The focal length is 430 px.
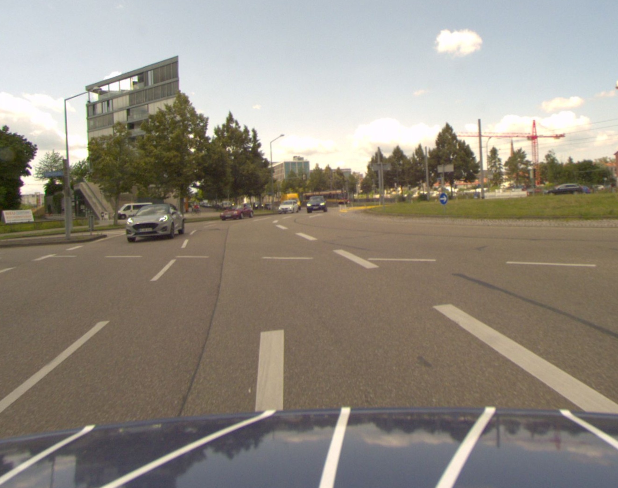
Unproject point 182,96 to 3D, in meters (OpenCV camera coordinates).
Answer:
(-13.22, -15.70, 45.19)

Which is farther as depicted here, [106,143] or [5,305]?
[106,143]

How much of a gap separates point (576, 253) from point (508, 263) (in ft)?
6.27

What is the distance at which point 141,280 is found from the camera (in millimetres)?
9852

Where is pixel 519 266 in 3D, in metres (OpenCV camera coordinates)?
(4.18, 0.43, 8.18)

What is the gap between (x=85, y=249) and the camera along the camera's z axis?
1778 centimetres

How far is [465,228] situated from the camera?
50.6 ft

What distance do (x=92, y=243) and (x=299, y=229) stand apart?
9465mm

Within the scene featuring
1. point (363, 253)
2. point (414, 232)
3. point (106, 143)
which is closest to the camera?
point (363, 253)

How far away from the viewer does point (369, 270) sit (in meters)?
8.84

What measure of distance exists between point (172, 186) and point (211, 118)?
869 cm

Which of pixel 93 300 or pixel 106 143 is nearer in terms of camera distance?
pixel 93 300

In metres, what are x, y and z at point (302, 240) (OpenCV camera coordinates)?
(-0.17, -0.18, 15.43)

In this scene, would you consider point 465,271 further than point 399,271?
No

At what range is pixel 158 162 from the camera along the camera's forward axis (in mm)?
41665

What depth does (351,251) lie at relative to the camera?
1176 centimetres

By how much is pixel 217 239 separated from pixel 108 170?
2134cm

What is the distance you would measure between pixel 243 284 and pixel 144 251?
8203 millimetres

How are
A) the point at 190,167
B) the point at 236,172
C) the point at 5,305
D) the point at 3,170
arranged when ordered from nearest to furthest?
the point at 5,305 → the point at 190,167 → the point at 236,172 → the point at 3,170

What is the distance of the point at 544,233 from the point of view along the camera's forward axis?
12.4 m

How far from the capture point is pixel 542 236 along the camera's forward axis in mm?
11880

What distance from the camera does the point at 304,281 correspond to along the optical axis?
8.25 meters

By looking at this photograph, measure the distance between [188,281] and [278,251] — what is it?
12.6 feet
